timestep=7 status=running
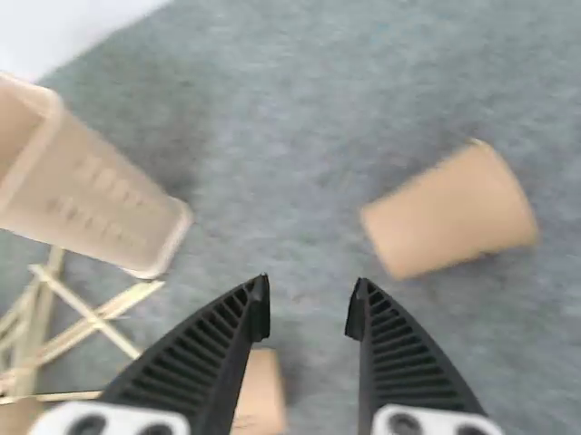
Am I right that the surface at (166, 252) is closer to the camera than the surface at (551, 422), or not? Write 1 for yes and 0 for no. 0
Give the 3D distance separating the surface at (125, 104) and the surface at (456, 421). 393 mm.
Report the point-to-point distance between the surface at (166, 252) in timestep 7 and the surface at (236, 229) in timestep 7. 61 mm.
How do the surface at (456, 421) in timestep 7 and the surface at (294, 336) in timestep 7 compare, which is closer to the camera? The surface at (456, 421) in timestep 7.
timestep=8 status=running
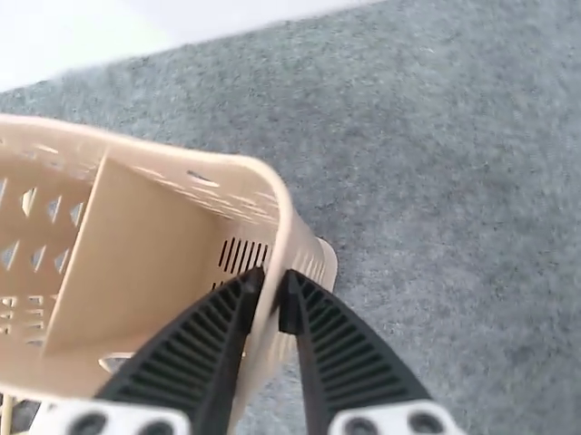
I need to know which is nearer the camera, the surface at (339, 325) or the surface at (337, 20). The surface at (339, 325).
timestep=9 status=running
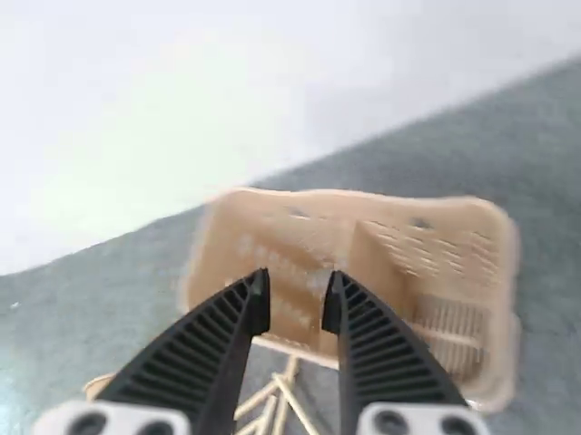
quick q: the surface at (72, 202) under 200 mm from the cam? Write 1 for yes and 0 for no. 0
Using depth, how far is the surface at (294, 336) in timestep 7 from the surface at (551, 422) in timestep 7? 174 mm.
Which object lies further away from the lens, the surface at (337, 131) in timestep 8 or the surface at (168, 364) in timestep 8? The surface at (337, 131) in timestep 8.
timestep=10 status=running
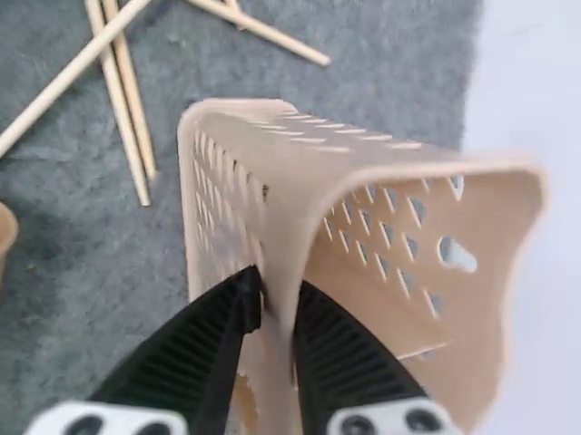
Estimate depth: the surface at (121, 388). 82 mm.
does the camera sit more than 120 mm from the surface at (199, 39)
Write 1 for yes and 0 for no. 1
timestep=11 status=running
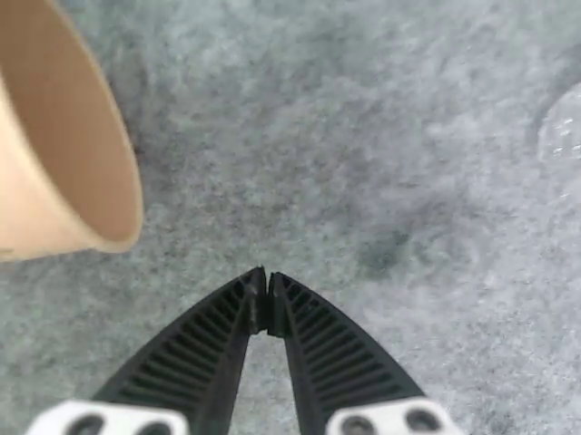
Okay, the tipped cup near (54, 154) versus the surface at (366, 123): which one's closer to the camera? The tipped cup near (54, 154).
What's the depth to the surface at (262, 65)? 162 mm.
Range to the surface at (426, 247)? 183 mm.
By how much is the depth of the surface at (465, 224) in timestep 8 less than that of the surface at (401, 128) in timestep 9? 137 mm.
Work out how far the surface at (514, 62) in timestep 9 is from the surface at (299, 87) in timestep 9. 171 mm.
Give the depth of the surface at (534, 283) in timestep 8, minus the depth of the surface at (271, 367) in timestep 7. -43 mm.
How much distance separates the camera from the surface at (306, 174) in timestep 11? 169 mm.
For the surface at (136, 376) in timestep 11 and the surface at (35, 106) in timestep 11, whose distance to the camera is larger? The surface at (35, 106) in timestep 11.
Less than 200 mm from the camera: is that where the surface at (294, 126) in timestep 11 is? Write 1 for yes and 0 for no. 1
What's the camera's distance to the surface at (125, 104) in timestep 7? 392 mm.
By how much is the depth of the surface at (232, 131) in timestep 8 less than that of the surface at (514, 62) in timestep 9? 48 mm.
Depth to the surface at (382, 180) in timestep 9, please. 366 mm.
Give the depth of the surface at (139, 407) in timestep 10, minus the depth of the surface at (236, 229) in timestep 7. -261 mm.
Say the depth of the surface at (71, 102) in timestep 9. 352 mm.
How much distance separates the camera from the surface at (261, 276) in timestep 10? 129 mm.
